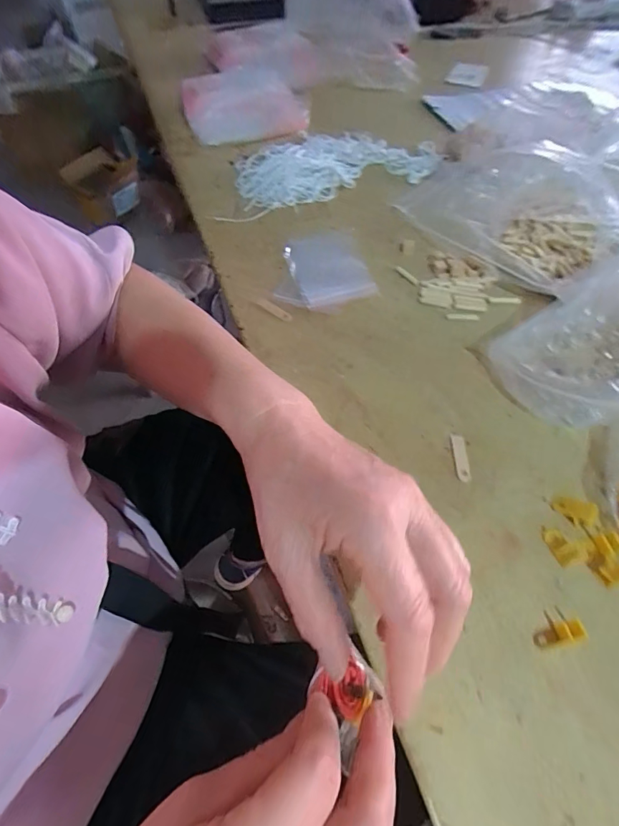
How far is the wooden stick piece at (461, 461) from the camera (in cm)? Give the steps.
Endpoints: (456, 434), (465, 483)
Actual size ≈ 3.8 cm
Apparent size = √((465 − 456)² + (483 − 434)²) = 50 px
Focal length ≈ 430 px
Distance from the camera = focal length × actual size ÷ apparent size = 430 × 3.8 ÷ 50 = 32.7 cm
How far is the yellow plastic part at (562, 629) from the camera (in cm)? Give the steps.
Endpoints: (533, 635), (586, 635)
Actual size ≈ 3.2 cm
Apparent size = 586 − 533 = 53 px
Distance from the camera = focal length × actual size ÷ apparent size = 430 × 3.2 ÷ 53 = 26.0 cm
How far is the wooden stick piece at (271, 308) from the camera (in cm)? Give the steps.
Endpoints: (256, 300), (291, 320)
Actual size ≈ 4.0 cm
Apparent size = √((291 − 256)² + (320 − 300)²) = 40 px
Distance from the camera = focal length × actual size ÷ apparent size = 430 × 4.0 ÷ 40 = 43.0 cm
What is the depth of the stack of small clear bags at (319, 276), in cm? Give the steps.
Endpoints: (274, 292), (377, 292)
Actual size ≈ 10.8 cm
Apparent size = 377 − 274 = 103 px
Distance from the camera = focal length × actual size ÷ apparent size = 430 × 10.8 ÷ 103 = 45.1 cm
